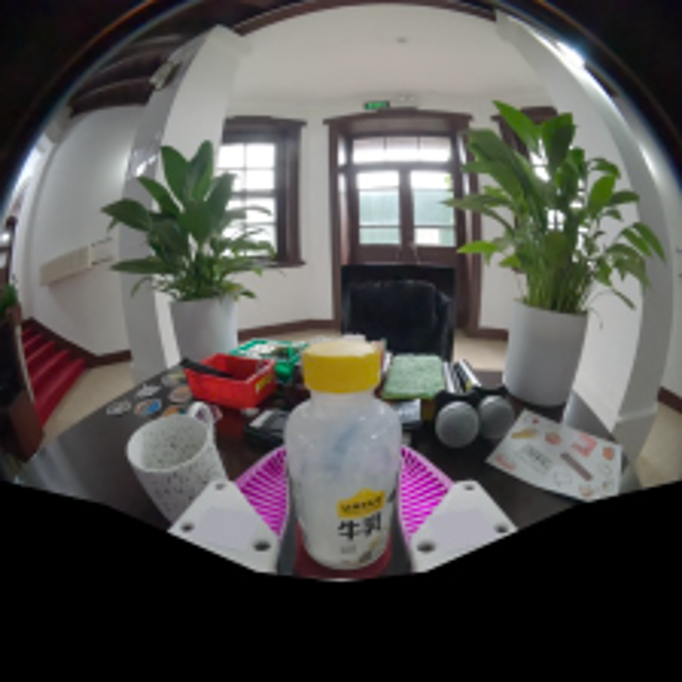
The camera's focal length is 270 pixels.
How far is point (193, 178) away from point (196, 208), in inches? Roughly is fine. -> 4 in
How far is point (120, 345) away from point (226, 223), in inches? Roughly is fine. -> 119 in
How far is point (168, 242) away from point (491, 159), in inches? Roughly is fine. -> 23 in
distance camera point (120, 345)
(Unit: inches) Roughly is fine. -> 93 in
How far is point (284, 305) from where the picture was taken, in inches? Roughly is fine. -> 135 in
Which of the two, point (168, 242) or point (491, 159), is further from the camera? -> point (168, 242)
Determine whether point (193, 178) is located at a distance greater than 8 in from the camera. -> yes
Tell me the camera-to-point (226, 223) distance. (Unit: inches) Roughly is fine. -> 22 in
